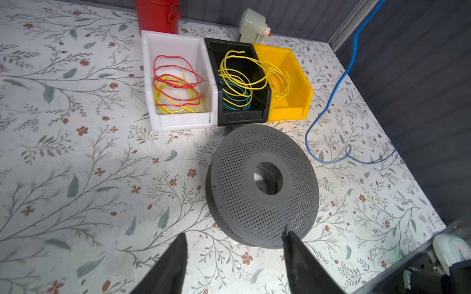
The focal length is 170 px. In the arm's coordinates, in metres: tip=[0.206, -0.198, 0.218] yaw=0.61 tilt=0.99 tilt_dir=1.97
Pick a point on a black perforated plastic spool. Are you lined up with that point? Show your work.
Black perforated plastic spool: pixel (254, 214)
Spot straight below the gripper: (195, 242)
Error right in the picture: about 0.077 m
Error up in the picture: about 0.033 m
Picture right, in the arm's axes = (cos(yaw), sin(yaw)) = (cos(0.61), sin(0.61)) = (0.820, 0.573)
Picture up, in the arm's axes = (-sin(yaw), cos(yaw)) = (-0.573, 0.820)
Move = error right * picture right + error up * picture up = 0.077 * (0.820, 0.573) + 0.033 * (-0.573, 0.820) = (0.044, 0.071) m
New position = tip + move = (0.206, -0.198) + (0.044, 0.071) = (0.250, -0.127) m
Distance to move = sqrt(0.044^2 + 0.071^2) = 0.084 m
Lined up (within 0.02 m)? 0.084 >= 0.02, so no
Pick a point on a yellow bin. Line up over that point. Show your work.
Yellow bin: pixel (295, 104)
Spot straight below the gripper: (195, 242)
Error right in the picture: about 0.230 m
Error up in the picture: about 0.305 m
Picture right, in the arm's axes = (cos(yaw), sin(yaw)) = (cos(0.61), sin(0.61)) = (0.820, 0.573)
Picture up, in the arm's axes = (-sin(yaw), cos(yaw)) = (-0.573, 0.820)
Move = error right * picture right + error up * picture up = 0.230 * (0.820, 0.573) + 0.305 * (-0.573, 0.820) = (0.014, 0.382) m
New position = tip + move = (0.206, -0.198) + (0.014, 0.382) = (0.220, 0.184) m
Distance to move = sqrt(0.014^2 + 0.382^2) = 0.382 m
Lined up before the move (within 0.02 m)? 0.382 >= 0.02, so no
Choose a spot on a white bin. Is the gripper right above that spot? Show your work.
White bin: pixel (187, 47)
Spot straight below the gripper: (195, 242)
Error right in the picture: about -0.060 m
Error up in the picture: about 0.345 m
Picture right, in the arm's axes = (cos(yaw), sin(yaw)) = (cos(0.61), sin(0.61)) = (0.820, 0.573)
Picture up, in the arm's axes = (-sin(yaw), cos(yaw)) = (-0.573, 0.820)
Move = error right * picture right + error up * picture up = -0.060 * (0.820, 0.573) + 0.345 * (-0.573, 0.820) = (-0.247, 0.249) m
New position = tip + move = (0.206, -0.198) + (-0.247, 0.249) = (-0.041, 0.051) m
Distance to move = sqrt((-0.247)^2 + 0.249^2) = 0.351 m
Lined up (within 0.02 m)? 0.351 >= 0.02, so no
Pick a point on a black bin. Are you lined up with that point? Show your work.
Black bin: pixel (255, 114)
Spot straight below the gripper: (195, 242)
Error right in the picture: about 0.102 m
Error up in the picture: about 0.232 m
Picture right, in the arm's axes = (cos(yaw), sin(yaw)) = (cos(0.61), sin(0.61)) = (0.820, 0.573)
Picture up, in the arm's axes = (-sin(yaw), cos(yaw)) = (-0.573, 0.820)
Move = error right * picture right + error up * picture up = 0.102 * (0.820, 0.573) + 0.232 * (-0.573, 0.820) = (-0.049, 0.249) m
New position = tip + move = (0.206, -0.198) + (-0.049, 0.249) = (0.157, 0.051) m
Distance to move = sqrt((-0.049)^2 + 0.249^2) = 0.254 m
Lined up (within 0.02 m)? 0.254 >= 0.02, so no
